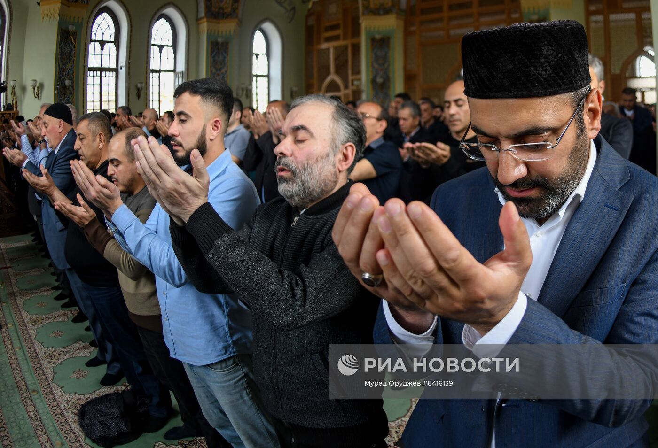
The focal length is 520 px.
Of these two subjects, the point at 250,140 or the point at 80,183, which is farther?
the point at 250,140

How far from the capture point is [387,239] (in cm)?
77

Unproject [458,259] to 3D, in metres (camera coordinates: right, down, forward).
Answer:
(0.18, 0.05, 0.72)

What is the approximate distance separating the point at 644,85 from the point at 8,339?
13.3 metres

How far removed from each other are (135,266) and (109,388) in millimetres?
1455

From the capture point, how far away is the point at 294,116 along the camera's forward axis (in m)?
1.81

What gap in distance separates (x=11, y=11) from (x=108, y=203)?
780cm

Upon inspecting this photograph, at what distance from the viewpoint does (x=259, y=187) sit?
16.5 ft

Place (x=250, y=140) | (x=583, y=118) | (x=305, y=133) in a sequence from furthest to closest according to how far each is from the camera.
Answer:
(x=250, y=140)
(x=305, y=133)
(x=583, y=118)

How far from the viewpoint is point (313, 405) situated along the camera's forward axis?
1.56 metres

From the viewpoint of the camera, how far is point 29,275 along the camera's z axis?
6.26 meters

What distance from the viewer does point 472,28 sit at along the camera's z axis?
1408cm

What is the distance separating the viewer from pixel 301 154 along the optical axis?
1.77 metres

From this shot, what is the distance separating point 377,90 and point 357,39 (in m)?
2.12

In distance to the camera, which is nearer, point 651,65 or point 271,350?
point 271,350

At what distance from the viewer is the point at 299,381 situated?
156 centimetres

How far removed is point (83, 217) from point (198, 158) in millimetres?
1312

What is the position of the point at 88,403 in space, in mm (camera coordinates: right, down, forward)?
(-1387, 1034, 3004)

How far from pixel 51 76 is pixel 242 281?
909 cm

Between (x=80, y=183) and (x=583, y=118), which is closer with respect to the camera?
(x=583, y=118)

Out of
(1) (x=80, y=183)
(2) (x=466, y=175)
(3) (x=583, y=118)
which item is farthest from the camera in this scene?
(1) (x=80, y=183)

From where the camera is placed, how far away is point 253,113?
21.4ft

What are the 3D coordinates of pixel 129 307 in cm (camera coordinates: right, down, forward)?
(-100, 42, 261)
